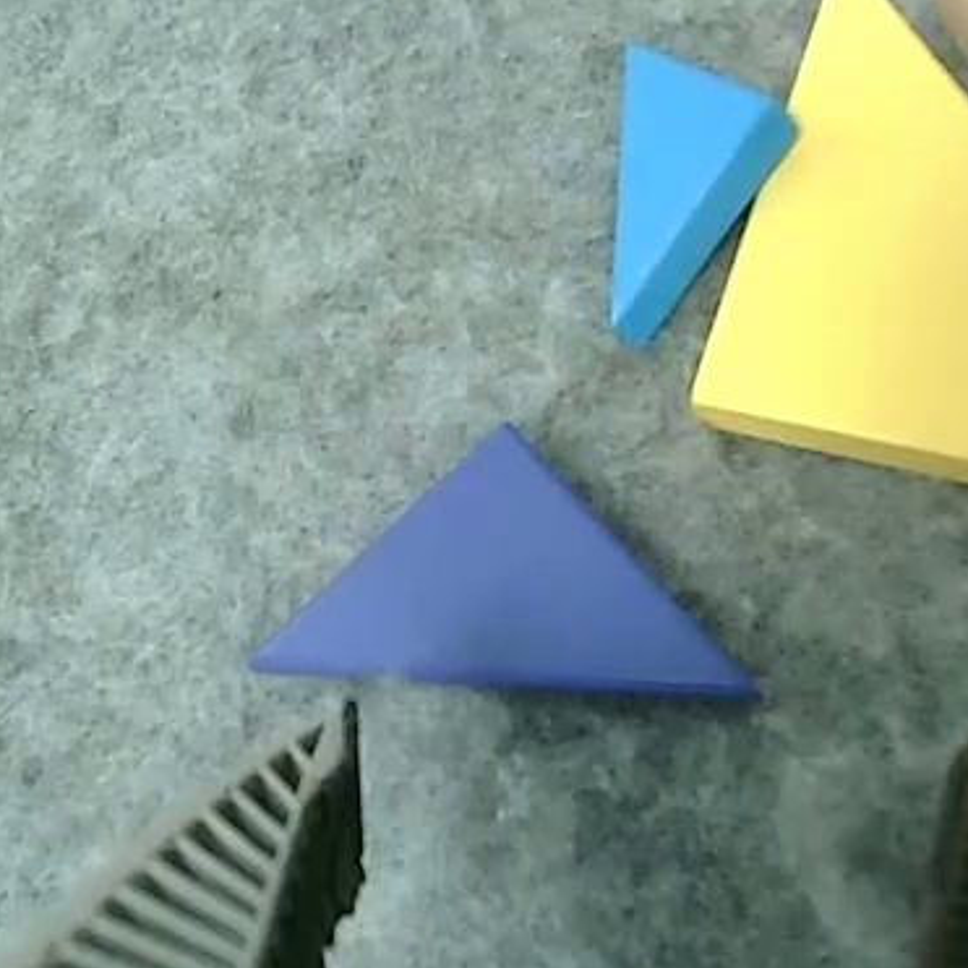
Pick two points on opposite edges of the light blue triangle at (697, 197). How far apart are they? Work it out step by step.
Real size ≈ 1.8 cm
Opposite edges: (617, 193), (752, 200)
Size in the image = √((752 - 617)² + (200 - 193)²) = 135 px
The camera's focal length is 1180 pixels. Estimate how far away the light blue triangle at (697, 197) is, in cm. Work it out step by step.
Distance from the camera = focal length × real size / size in the image = 1180 × 1.8 / 135 = 15.7 cm
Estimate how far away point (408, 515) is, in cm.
15.5
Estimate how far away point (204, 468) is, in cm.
18.0
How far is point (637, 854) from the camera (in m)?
0.145
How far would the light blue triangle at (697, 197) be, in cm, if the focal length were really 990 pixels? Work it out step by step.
Distance from the camera = focal length × real size / size in the image = 990 × 1.8 / 135 = 13.2 cm
